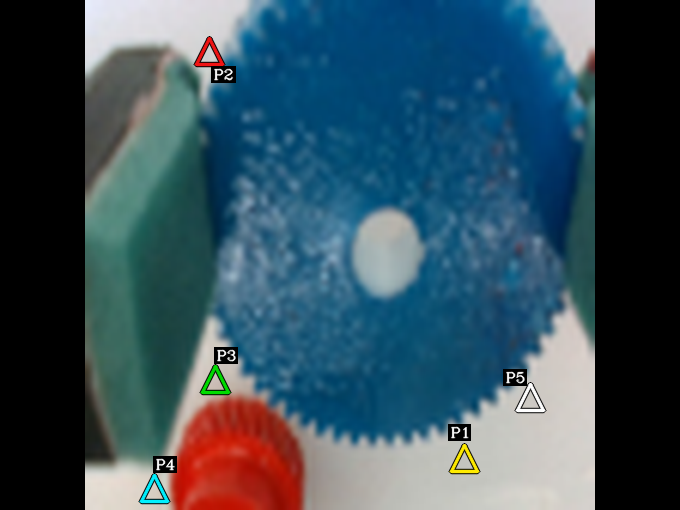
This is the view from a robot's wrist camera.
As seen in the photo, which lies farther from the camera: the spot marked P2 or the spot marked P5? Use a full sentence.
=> For the spot marked P2 versus the spot marked P5, the deeper object is the spot marked P5.
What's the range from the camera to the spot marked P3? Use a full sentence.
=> In this image, the depth of the spot marked P3 is roughly 267 mm.
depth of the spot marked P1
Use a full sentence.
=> The distance between the lens and the spot marked P1 is 290 mm.
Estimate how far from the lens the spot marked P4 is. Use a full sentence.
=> The camera sees the spot marked P4 at a depth of 286 mm.
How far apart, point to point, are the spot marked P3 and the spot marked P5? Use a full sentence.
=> The vector from the spot marked P3 to the spot marked P5 has a length of 203 mm.
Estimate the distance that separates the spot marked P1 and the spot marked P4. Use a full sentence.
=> Measured in 3D, the distance from the spot marked P1 to the spot marked P4 is 218 mm.
